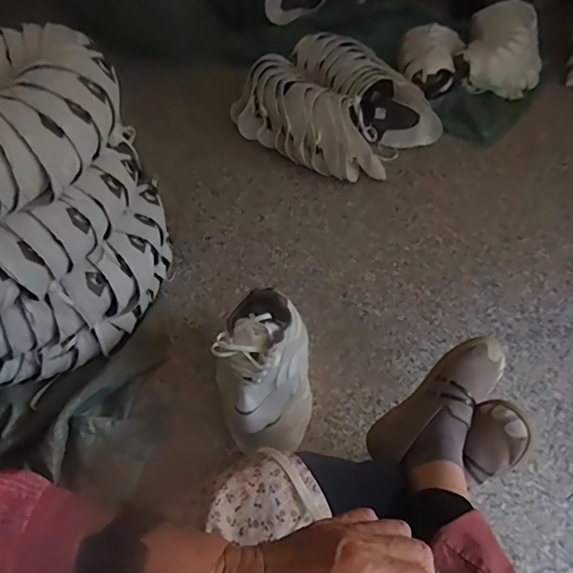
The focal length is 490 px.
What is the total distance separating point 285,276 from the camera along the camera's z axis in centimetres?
105.7

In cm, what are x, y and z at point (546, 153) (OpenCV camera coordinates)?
(67.2, -34.4, 127.7)

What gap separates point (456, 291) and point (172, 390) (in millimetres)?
603

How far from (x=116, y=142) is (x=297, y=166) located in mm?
515

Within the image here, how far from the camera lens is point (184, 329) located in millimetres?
986

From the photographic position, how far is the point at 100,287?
2.669 ft

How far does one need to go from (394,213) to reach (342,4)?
943mm

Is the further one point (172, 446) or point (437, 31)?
point (437, 31)

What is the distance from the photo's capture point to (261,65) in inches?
49.93

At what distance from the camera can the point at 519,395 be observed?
89.0cm

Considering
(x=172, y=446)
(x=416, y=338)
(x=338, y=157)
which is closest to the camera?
(x=172, y=446)

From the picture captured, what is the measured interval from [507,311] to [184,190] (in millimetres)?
775

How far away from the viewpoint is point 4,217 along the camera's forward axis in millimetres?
670

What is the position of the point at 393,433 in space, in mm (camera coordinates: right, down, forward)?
(153, 210, 705)

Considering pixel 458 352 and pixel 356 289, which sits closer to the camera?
pixel 458 352

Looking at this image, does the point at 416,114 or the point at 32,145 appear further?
the point at 416,114

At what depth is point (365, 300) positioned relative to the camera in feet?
3.31

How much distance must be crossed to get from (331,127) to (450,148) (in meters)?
0.34

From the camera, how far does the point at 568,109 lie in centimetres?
139.6

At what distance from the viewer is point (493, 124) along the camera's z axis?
1.34m

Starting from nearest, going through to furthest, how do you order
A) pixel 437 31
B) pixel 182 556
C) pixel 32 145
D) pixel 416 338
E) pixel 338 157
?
pixel 182 556
pixel 32 145
pixel 416 338
pixel 338 157
pixel 437 31

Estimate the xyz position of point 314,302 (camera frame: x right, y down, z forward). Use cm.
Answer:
(5.8, 3.3, 101.1)

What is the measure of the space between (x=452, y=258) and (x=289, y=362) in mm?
491
